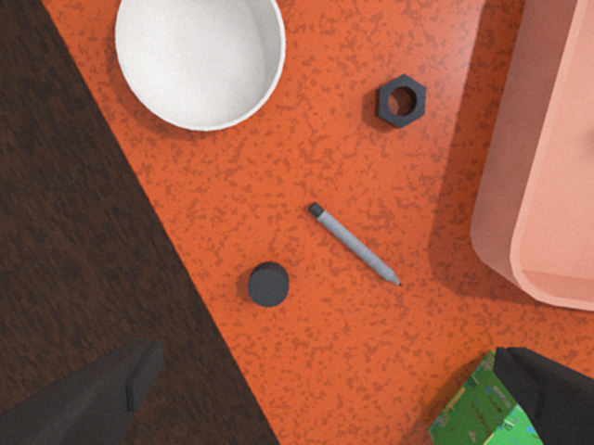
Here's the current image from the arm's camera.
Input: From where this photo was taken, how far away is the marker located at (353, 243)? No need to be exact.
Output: 0.38 m.
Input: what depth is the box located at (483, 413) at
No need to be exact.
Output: 0.38 m.
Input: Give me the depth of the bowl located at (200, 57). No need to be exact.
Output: 0.35 m.
